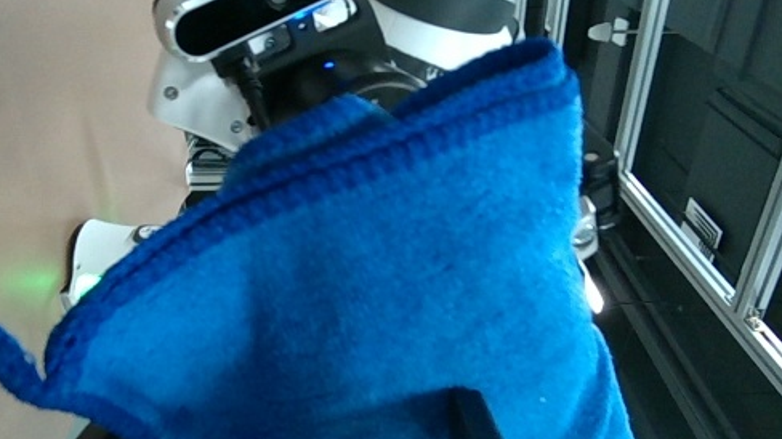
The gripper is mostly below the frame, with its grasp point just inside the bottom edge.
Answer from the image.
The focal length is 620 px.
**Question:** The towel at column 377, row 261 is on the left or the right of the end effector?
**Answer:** It's right for the towel at column 377, row 261.

